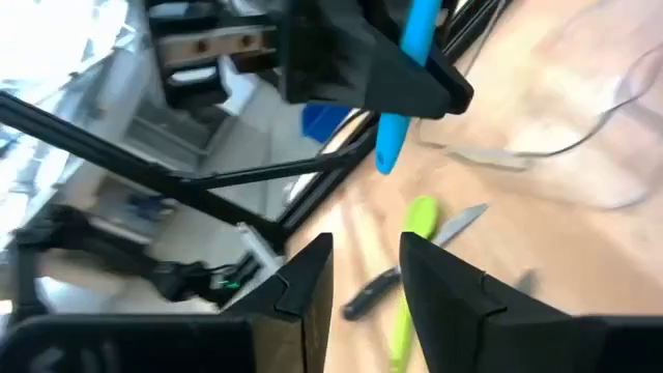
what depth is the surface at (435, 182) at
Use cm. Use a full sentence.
Looking through the camera, the surface at (435, 182) is about 43.5 cm away.
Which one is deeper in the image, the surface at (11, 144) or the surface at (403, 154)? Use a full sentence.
Of the surface at (403, 154) and the surface at (11, 144), the one with the larger depth is the surface at (11, 144).
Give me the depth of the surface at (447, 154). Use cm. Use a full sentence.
The depth of the surface at (447, 154) is 44.2 cm.
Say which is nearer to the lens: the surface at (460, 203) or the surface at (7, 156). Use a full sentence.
For the surface at (460, 203) versus the surface at (7, 156), closer to the camera is the surface at (460, 203).
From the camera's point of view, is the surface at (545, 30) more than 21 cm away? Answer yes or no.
yes
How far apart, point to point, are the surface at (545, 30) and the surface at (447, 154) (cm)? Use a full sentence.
The distance of the surface at (545, 30) from the surface at (447, 154) is about 18.7 cm.
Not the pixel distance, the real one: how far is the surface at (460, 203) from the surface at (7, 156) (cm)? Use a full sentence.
Measured point to point, the surface at (460, 203) and the surface at (7, 156) are 511.4 cm apart.
